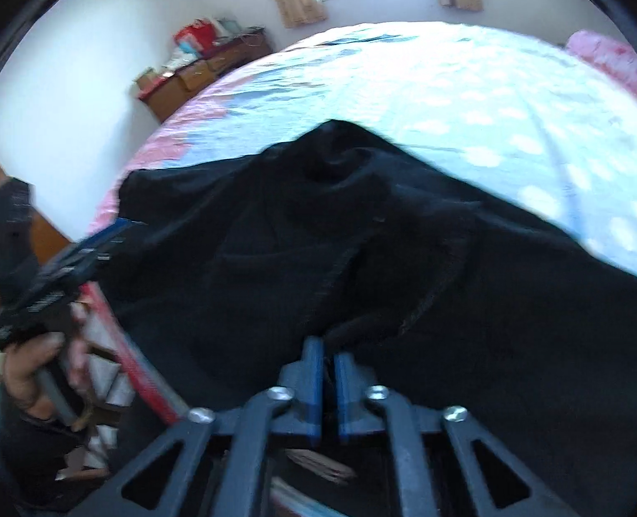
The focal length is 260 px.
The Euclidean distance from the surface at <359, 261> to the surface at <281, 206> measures 7 cm.
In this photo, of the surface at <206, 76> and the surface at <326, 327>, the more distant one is the surface at <206, 76>.
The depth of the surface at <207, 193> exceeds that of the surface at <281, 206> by 3 cm.
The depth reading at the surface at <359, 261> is 13 cm.
